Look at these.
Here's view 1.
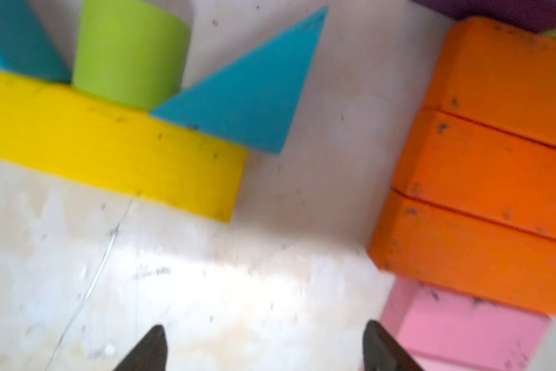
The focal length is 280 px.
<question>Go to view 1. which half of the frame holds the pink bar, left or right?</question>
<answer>Right.</answer>
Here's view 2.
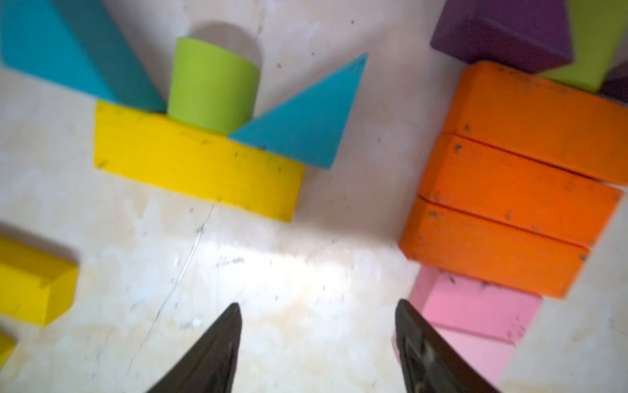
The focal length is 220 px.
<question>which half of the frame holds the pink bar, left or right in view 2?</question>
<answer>Right.</answer>
